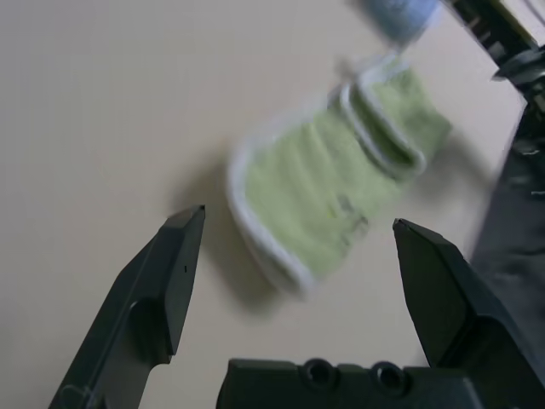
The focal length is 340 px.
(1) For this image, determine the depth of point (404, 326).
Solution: Maybe 26.6 centimeters.
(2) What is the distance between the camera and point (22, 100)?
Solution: About 18.9 centimeters.
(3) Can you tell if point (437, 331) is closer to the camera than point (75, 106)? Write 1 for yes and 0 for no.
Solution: 1
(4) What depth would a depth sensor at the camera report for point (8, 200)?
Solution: 16.9 centimeters, roughly.
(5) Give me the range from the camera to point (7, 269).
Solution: It's roughly 15.7 centimeters from the lens.
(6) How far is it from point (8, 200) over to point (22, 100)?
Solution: It's about 6.1 centimeters.
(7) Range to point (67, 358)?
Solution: Looks like 15.8 centimeters.
